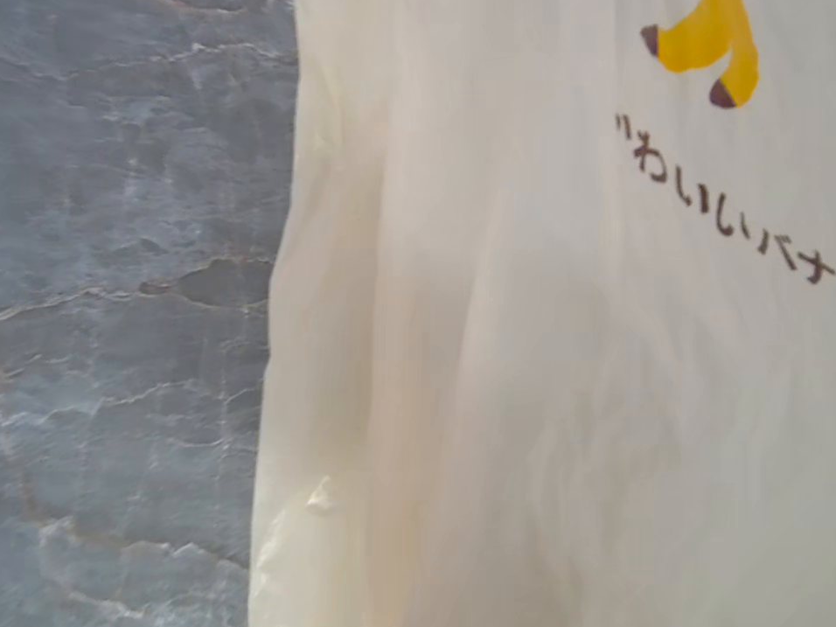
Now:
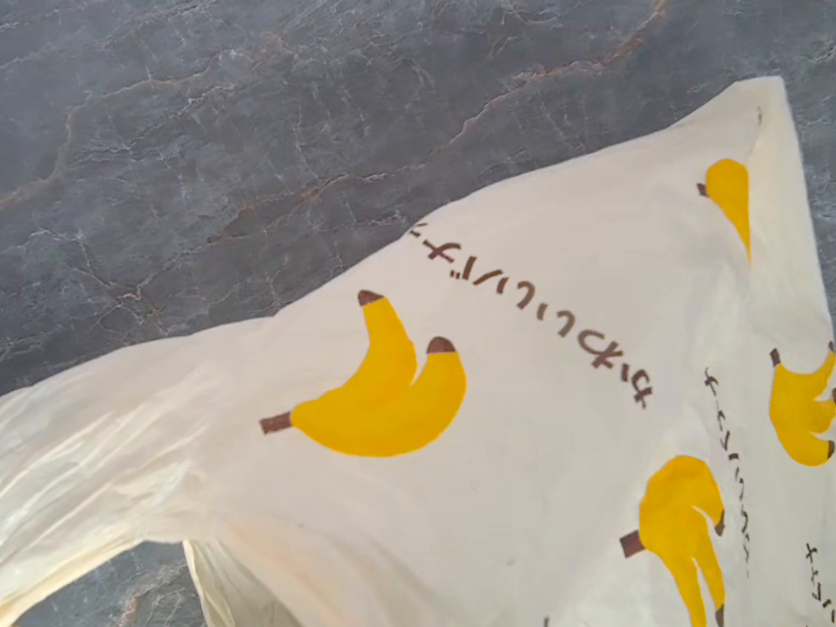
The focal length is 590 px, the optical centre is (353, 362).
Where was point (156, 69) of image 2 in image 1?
out of view
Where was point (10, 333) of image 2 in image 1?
out of view
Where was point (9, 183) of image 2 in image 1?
out of view
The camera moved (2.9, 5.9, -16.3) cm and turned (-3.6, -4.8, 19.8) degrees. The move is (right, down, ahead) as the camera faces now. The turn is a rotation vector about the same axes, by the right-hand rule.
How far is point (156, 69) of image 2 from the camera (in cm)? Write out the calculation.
Same point in image 1: out of view, so can't triangulate
Estimated depth ≈ 38.3 cm
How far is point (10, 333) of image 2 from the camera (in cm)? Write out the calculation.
Same point in image 1: out of view, so can't triangulate
Estimated depth ≈ 37.6 cm
